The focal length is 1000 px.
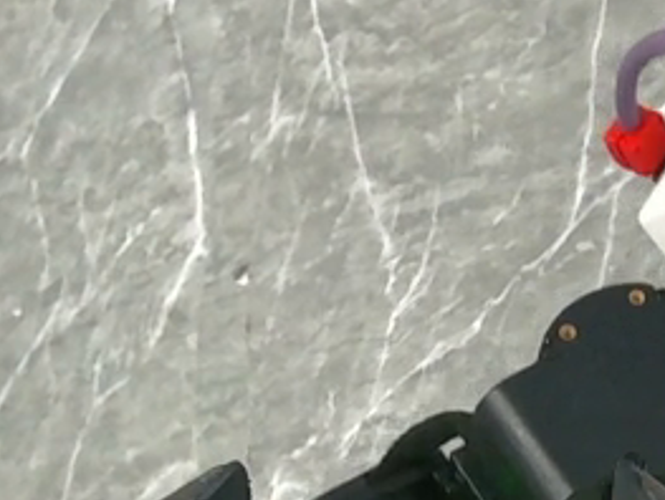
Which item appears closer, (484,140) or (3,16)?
(484,140)

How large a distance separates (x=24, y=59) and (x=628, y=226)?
0.470 metres

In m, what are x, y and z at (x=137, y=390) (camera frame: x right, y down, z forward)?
(-0.113, 0.083, 0.595)

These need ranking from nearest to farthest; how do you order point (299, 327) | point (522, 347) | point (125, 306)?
1. point (522, 347)
2. point (299, 327)
3. point (125, 306)

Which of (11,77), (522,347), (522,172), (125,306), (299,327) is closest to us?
(522,347)

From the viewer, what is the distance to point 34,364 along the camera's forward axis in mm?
646

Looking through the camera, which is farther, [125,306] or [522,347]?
[125,306]

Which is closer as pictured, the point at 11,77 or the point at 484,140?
the point at 484,140

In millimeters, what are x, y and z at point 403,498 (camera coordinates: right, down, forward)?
(21, 73, 288)

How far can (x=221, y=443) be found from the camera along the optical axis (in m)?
0.552

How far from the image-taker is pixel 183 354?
1.924ft

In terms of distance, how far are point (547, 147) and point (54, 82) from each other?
0.374m

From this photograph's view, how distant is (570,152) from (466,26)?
0.105m

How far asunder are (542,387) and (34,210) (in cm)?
52.3

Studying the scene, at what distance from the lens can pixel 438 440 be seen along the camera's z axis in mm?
297

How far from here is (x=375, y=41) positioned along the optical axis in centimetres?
59.1

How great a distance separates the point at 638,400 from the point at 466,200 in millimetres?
297

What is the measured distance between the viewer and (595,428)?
22.8cm

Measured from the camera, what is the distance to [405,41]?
57.9 centimetres

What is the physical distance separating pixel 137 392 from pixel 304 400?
11.6cm

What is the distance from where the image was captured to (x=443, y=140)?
21.38 inches

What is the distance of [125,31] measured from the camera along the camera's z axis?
706 mm

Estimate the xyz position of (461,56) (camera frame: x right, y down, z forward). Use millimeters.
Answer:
(72, -105, 556)
